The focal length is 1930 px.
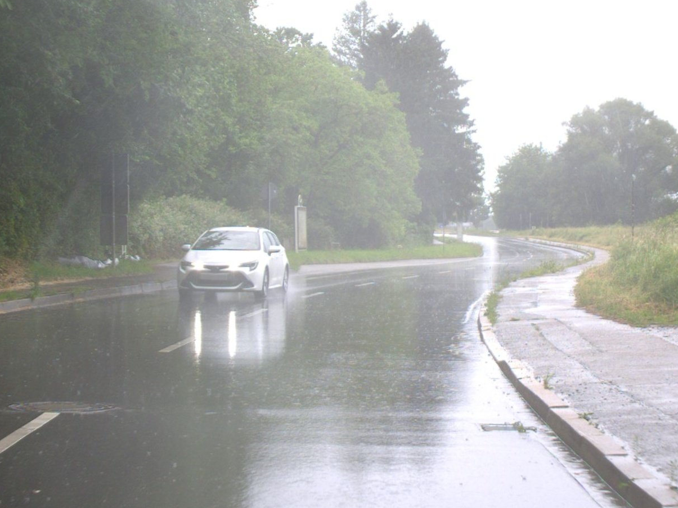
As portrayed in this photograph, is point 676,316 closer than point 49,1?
Yes

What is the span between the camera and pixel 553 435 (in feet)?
45.9

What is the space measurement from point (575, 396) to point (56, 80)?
25704 millimetres

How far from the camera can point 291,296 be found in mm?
38964

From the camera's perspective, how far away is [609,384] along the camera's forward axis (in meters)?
16.8

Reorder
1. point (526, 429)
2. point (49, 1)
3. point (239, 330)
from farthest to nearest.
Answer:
point (239, 330) > point (49, 1) > point (526, 429)

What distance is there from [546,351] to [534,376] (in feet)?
12.4

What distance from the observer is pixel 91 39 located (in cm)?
3632

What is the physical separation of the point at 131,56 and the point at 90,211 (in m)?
9.62

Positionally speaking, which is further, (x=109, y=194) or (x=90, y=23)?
(x=109, y=194)

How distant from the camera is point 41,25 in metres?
34.2

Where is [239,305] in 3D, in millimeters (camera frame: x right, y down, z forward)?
(-1976, 1026, 38558)

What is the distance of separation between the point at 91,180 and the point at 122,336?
4.98 m

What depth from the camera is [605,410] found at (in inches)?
570

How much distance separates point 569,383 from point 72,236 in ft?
97.0

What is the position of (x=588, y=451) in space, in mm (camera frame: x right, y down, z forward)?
(1639, 1292, 12750)

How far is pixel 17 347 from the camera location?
38.4 m

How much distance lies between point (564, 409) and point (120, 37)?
87.6 ft

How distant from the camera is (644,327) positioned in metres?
25.2

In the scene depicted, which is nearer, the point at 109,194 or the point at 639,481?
the point at 639,481

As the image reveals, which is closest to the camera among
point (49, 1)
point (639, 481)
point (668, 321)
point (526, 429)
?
point (639, 481)

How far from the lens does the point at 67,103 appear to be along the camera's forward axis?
39.4m

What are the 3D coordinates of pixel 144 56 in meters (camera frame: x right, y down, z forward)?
(-4.03, -4.06, 39.74)
